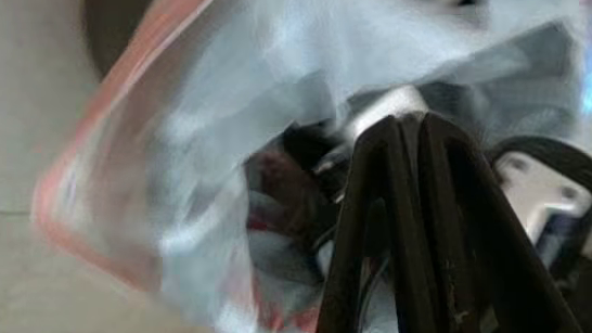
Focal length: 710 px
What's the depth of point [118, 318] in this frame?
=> approx. 0.656 metres
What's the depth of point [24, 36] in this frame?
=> approx. 0.525 metres
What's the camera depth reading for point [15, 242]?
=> approx. 0.583 metres
